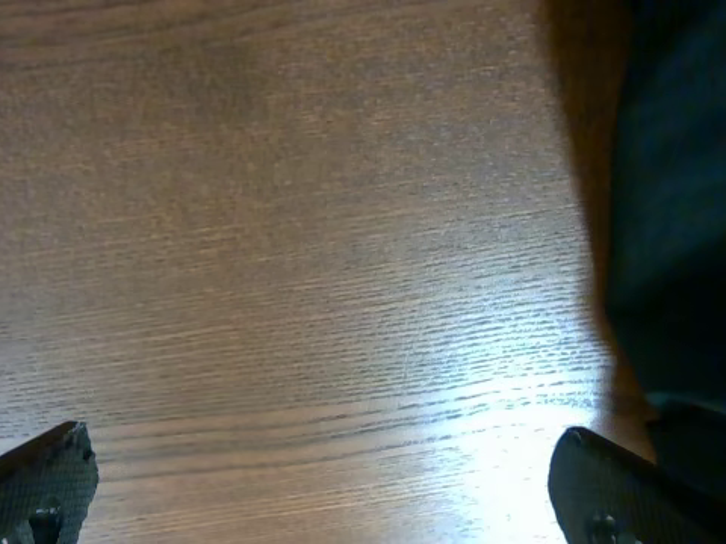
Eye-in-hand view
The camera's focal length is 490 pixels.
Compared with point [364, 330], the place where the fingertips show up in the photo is lower.
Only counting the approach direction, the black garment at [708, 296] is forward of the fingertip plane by 0.07 meters.
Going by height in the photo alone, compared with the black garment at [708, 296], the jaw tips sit lower.
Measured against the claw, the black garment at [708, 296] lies right.
